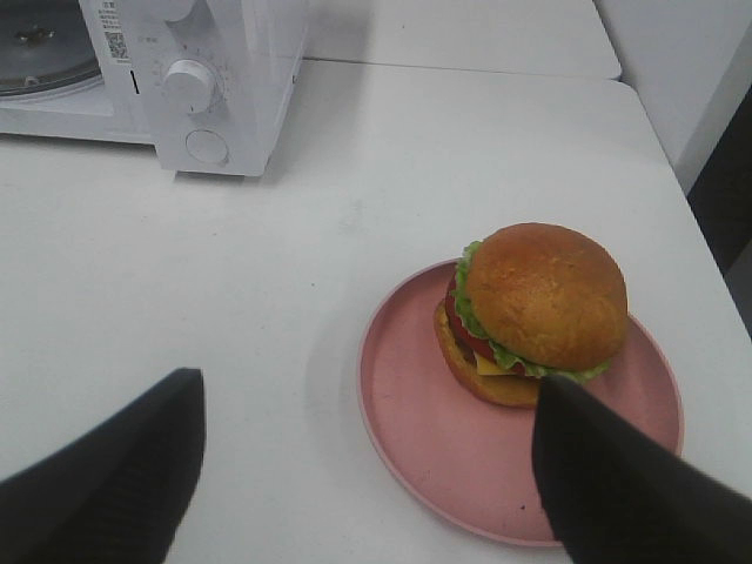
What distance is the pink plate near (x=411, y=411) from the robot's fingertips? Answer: ~26.8 centimetres
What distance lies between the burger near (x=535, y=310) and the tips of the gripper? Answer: ~23.5 centimetres
